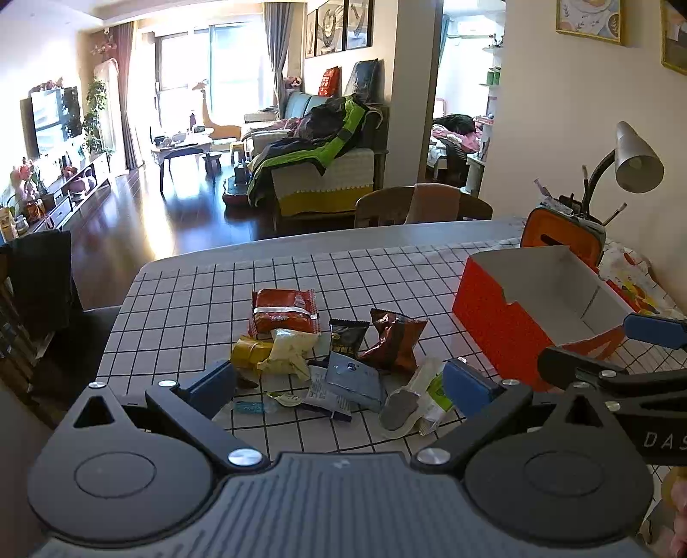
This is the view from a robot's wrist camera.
- In this picture, how far from the camera is point (208,469)?
- 0.05 m.
- what's the gap in depth from point (168,236) to point (118,203)
- 0.59 m.
- camera distance: point (460,211) less than point (511,321)? Write 1 for yes and 0 for no.
- 0
- Which is farther from the spot the photo was taken from, point (215,228) or point (481,149)?
- Point (481,149).
- So how far is point (168,236) from point (208,469)?
- 2.64 m.
